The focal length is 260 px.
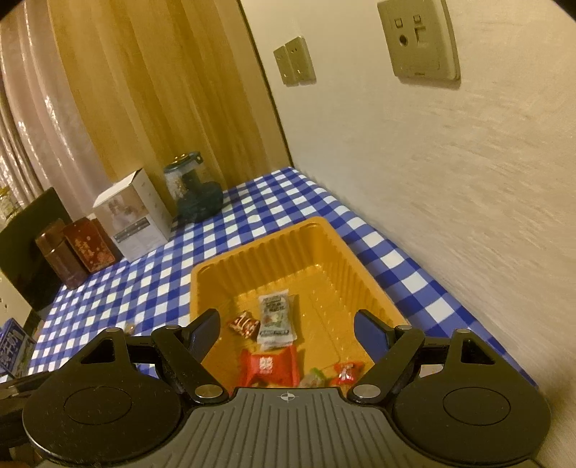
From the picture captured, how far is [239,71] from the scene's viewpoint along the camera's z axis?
1.944 ft

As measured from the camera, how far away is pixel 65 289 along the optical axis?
2.042 ft

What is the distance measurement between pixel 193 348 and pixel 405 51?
0.28 m

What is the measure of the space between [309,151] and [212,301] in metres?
0.41

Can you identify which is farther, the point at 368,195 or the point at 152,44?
the point at 152,44

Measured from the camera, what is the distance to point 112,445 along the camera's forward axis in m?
0.03

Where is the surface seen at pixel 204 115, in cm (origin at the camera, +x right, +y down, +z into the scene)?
(-21.6, -35.3, 62.6)

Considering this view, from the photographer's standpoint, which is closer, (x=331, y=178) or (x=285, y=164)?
(x=331, y=178)

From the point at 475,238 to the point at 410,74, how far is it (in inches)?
6.73

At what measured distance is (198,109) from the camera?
61.3 cm

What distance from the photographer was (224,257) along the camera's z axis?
388 millimetres

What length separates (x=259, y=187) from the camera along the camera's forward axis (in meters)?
0.71

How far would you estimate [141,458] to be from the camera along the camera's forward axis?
0.03 m

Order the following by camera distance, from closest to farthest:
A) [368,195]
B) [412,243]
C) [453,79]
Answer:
[453,79], [412,243], [368,195]

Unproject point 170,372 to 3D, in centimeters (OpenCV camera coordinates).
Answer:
(-3.4, 3.6, 6.8)

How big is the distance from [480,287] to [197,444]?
29.7cm

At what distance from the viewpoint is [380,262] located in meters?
0.37

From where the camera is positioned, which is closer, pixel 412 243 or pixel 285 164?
pixel 412 243

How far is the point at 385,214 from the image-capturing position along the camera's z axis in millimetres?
390

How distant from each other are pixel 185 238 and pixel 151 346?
574 mm

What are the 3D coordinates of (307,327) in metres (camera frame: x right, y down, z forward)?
(0.026, 0.098, 0.327)

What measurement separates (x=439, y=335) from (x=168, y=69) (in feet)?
2.55

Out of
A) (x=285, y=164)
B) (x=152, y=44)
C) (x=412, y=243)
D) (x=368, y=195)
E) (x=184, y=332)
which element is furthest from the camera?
(x=285, y=164)
